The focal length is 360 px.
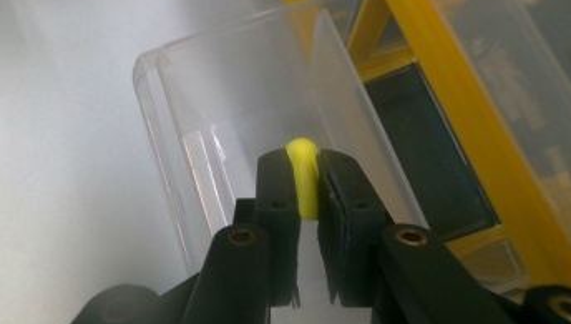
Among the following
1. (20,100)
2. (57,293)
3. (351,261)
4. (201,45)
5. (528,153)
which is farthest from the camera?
(20,100)

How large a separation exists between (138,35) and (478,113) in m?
0.22

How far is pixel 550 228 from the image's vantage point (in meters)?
0.10

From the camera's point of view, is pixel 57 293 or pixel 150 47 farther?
pixel 150 47

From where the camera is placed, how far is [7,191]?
0.22 m

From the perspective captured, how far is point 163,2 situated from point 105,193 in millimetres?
140

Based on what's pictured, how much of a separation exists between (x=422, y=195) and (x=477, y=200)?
0.03 meters

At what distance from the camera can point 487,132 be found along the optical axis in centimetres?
11.0

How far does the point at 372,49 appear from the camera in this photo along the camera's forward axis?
19.9 centimetres

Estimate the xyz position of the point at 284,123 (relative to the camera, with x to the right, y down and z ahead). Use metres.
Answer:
(-0.001, -0.025, 0.233)

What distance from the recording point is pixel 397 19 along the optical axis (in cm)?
12.9

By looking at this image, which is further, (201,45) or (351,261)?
(201,45)

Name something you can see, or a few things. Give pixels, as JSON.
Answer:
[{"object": "pulled-out clear drawer", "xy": [195, 100]}]

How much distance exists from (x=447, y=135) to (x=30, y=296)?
264 mm

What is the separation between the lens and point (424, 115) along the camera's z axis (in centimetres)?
22.3

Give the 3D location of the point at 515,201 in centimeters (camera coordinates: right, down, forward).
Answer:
(6.6, 1.1, 10.6)

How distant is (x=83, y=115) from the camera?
231 millimetres

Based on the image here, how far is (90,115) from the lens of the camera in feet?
0.76
